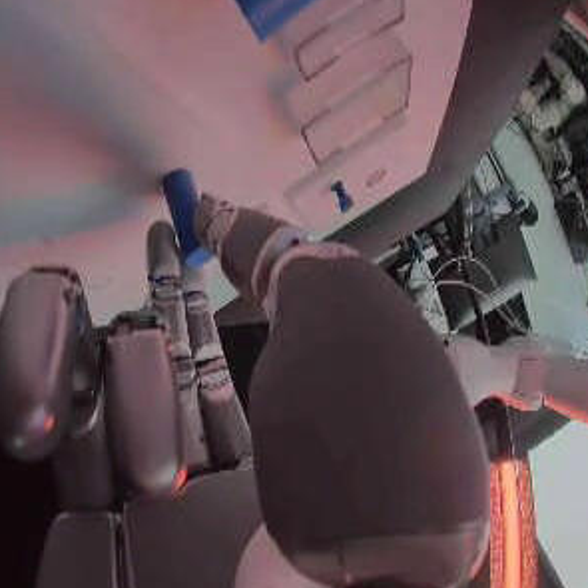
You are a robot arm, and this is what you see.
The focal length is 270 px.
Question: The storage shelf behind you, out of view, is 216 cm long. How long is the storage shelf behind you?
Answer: The storage shelf behind me is 216 cm long.

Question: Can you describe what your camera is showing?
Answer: My dark robotic hand is holding a small blue piece against a pale, pinkish surface that has rectangular outlines and another little blue piece on it, with cables and equipment in the background.

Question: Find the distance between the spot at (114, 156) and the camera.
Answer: Approximately 99 mm

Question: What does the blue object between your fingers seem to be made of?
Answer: Probably plastic

